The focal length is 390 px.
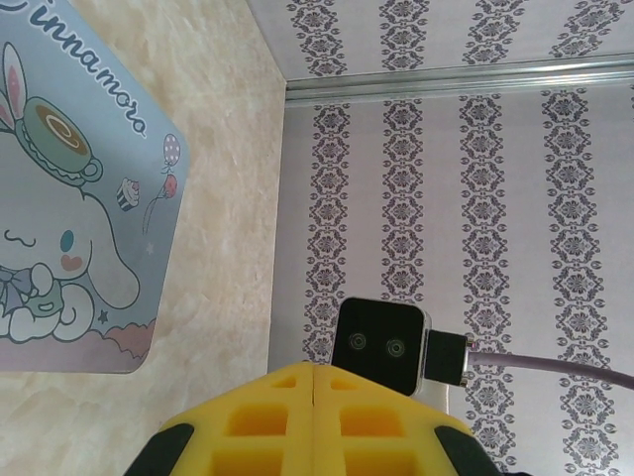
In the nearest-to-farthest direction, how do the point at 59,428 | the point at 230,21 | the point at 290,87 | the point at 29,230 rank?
the point at 29,230, the point at 59,428, the point at 230,21, the point at 290,87

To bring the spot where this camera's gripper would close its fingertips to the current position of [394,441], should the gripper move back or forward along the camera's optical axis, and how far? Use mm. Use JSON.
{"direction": "back", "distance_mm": 34}

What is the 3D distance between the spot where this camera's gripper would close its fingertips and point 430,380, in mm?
99

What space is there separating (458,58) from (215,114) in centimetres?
46.3

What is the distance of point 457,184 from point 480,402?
0.357 meters

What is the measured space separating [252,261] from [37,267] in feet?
1.345

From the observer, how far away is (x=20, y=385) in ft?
0.672

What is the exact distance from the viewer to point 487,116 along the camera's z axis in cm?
68.8

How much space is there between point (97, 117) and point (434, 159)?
628mm

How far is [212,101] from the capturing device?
417 mm

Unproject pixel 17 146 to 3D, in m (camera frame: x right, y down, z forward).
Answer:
(-0.094, -0.030, 0.123)

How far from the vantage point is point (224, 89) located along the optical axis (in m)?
0.445

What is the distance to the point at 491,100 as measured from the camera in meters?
0.692

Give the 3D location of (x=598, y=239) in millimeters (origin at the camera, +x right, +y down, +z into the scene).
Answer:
(458, -3, 612)

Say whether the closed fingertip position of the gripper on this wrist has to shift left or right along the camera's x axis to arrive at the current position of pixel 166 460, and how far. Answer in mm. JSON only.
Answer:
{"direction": "left", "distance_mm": 21}

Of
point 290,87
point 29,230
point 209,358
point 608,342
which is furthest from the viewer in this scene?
point 290,87

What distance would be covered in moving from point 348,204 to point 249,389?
64.9cm

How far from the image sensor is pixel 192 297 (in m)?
0.382

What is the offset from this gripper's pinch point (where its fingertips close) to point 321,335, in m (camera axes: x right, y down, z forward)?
(0.018, 0.129, 0.583)

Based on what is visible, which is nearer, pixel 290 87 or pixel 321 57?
pixel 321 57

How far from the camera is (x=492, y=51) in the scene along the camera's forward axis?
64.1 centimetres

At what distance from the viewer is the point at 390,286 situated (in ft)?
2.197

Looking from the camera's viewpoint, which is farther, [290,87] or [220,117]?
[290,87]

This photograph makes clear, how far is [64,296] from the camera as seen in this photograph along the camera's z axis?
0.142 metres

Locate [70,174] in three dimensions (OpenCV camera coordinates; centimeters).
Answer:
(-8.9, -2.5, 14.4)

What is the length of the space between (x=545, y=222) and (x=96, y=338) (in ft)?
2.215

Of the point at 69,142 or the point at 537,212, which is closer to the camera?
the point at 69,142
